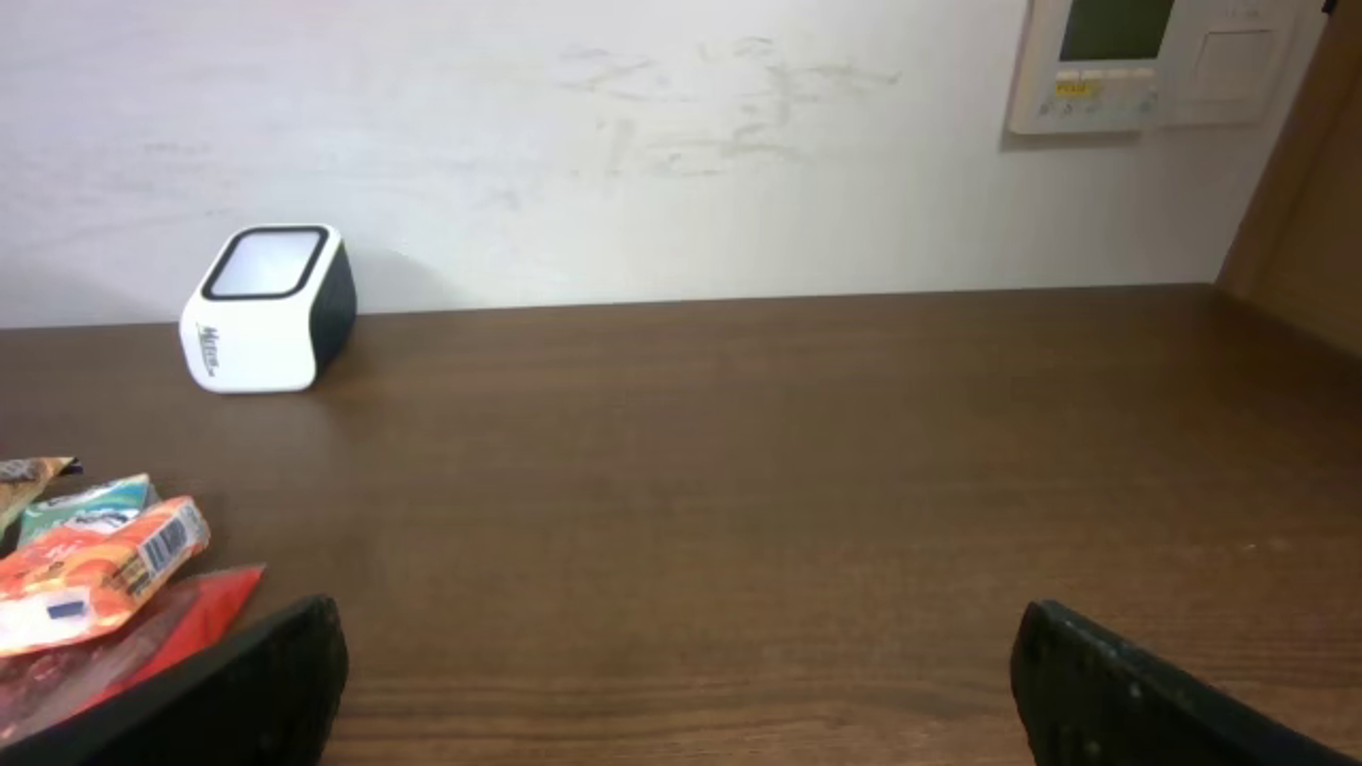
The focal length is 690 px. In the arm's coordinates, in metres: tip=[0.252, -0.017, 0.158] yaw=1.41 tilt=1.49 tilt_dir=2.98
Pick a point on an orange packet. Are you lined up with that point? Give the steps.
Orange packet: at (88, 573)
Spot straight below the gripper: below the picture
Gap right in the picture: about -0.214 m
Gap up in the picture: about 0.115 m
Picture right, in the arm's axes = (cos(yaw), sin(yaw)) = (cos(1.41), sin(1.41)) = (0.160, 0.987)
Picture up, in the arm's axes = (-sin(yaw), cos(yaw)) = (-0.987, 0.160)
Move = gap right * picture right + gap up * picture up = -0.214 * (0.160, 0.987) + 0.115 * (-0.987, 0.160) = (-0.148, -0.193) m
New position = tip + move = (0.252, -0.017) + (-0.148, -0.193) = (0.104, -0.210) m
Distance to move = sqrt((-0.148)^2 + (-0.193)^2) = 0.243 m
Lined up (within 0.02 m)? 0.243 >= 0.02, so no
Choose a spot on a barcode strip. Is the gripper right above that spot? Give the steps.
Barcode strip: at (162, 545)
Spot straight below the gripper: below the picture
Gap right in the picture: about -0.213 m
Gap up in the picture: about 0.146 m
Picture right, in the arm's axes = (cos(yaw), sin(yaw)) = (cos(1.41), sin(1.41)) = (0.160, 0.987)
Picture up, in the arm's axes = (-sin(yaw), cos(yaw)) = (-0.987, 0.160)
Move = gap right * picture right + gap up * picture up = -0.213 * (0.160, 0.987) + 0.146 * (-0.987, 0.160) = (-0.178, -0.187) m
New position = tip + move = (0.252, -0.017) + (-0.178, -0.187) = (0.074, -0.204) m
Distance to move = sqrt((-0.178)^2 + (-0.187)^2) = 0.258 m
Lined up (within 0.02 m)? 0.258 >= 0.02, so no
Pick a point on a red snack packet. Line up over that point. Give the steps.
Red snack packet: at (64, 679)
Spot straight below the gripper: below the picture
Gap right in the picture: about -0.219 m
Gap up in the picture: about 0.093 m
Picture right, in the arm's axes = (cos(yaw), sin(yaw)) = (cos(1.41), sin(1.41)) = (0.160, 0.987)
Picture up, in the arm's axes = (-sin(yaw), cos(yaw)) = (-0.987, 0.160)
Move = gap right * picture right + gap up * picture up = -0.219 * (0.160, 0.987) + 0.093 * (-0.987, 0.160) = (-0.127, -0.201) m
New position = tip + move = (0.252, -0.017) + (-0.127, -0.201) = (0.125, -0.218) m
Distance to move = sqrt((-0.127)^2 + (-0.201)^2) = 0.238 m
Lined up to begin with (within 0.02 m)? 0.238 >= 0.02, so no
